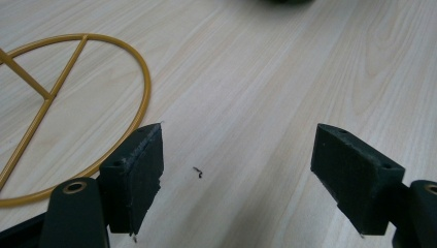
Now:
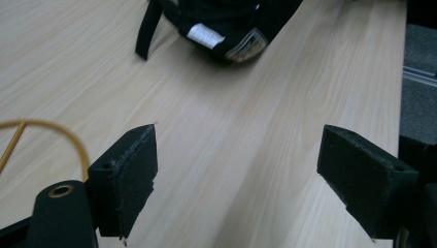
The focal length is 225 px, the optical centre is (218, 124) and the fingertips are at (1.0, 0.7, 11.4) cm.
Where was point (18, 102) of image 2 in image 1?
[79, 21]
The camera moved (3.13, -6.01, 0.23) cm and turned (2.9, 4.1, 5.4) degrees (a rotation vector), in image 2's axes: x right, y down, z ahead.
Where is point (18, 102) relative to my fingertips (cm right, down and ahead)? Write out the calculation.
Match in image 1: (79, 21)
Lens distortion: small
With the camera's turn undone = (79, 21) rotated by (-2.9, -4.1, -5.4) degrees = (50, 44)
Parallax in y = 44 − 102 = -58 px
Pixels from centre = 44 − 124 = -80 px
Depth = (focal length × move down − pixels from centre × move ahead) ÷ parallax = (225 × (-6.01) − (-80) × 0.23) ÷ (-58) = (-1352.25 − (-18.4)) ÷ (-58) = -1333.85 ÷ (-58) = 23.0 cm
Right of the camera ≈ -20.8 cm
Down from the camera ≈ -2.2 cm
From the fingertips = (right, down, depth) − fingertips = (-20.8, -2.2, 23.0) − (1.0, 0.7, 11.4) = (-21.8, -2.9, 11.6) cm
Between the fingers? no
